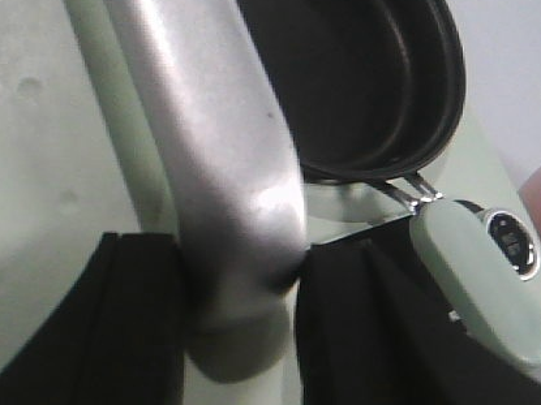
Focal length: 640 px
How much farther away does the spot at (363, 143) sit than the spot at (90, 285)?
approximately 16.9 centimetres

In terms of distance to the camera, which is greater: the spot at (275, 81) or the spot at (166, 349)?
the spot at (275, 81)

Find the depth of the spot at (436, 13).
approximately 30.4 centimetres

